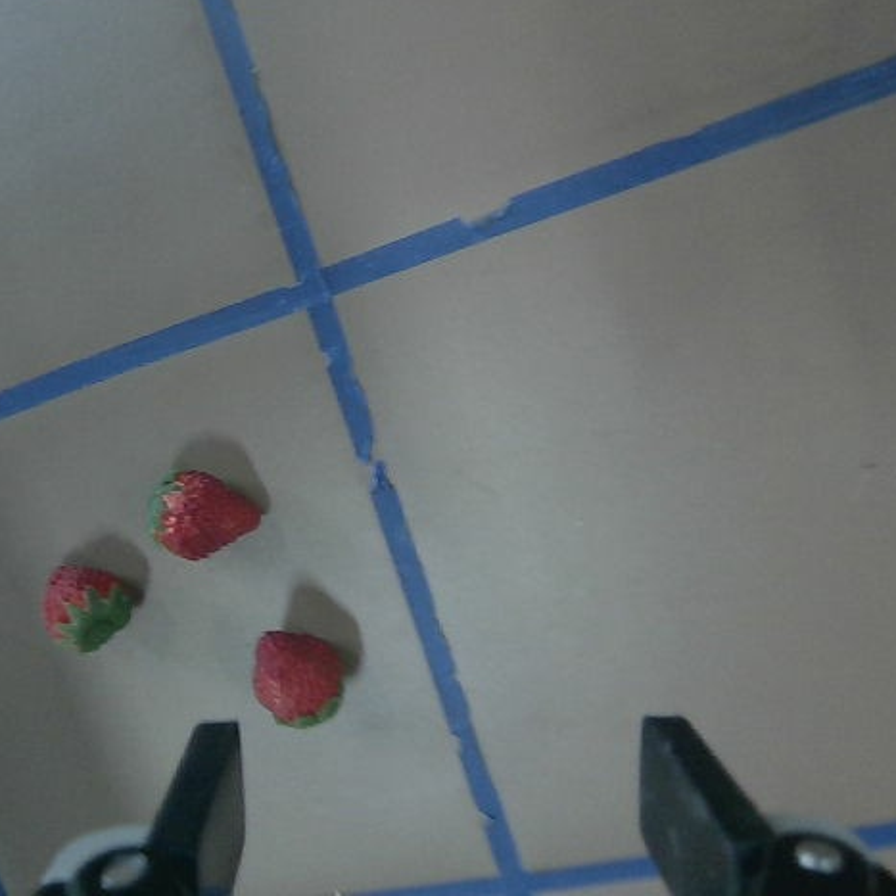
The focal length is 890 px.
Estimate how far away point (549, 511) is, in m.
0.301
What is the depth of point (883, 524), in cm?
27.7
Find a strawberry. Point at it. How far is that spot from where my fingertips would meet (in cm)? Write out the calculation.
Where the fingertips would meet: at (439, 758), depth: about 16.0 cm
Strawberry: at (298, 674), depth: about 31.0 cm
Forward = object depth - fingertip depth = 31.0 - 16.0 = 15.0 cm
Right of the fingertips: about -3.8 cm
Down from the fingertips: about 2.4 cm
Straight-line distance = sqrt(forward^2 + right^2 + down^2) = sqrt(15.0^2 + (-3.8)^2 + 2.4^2) = 15.7 cm
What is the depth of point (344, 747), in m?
0.344
